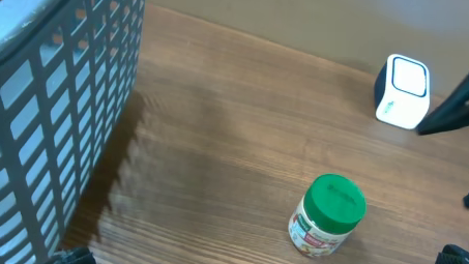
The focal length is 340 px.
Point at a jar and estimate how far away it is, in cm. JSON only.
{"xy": [329, 211], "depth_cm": 35.4}
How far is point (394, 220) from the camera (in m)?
0.48
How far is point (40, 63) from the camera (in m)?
0.18
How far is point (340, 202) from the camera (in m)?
0.37
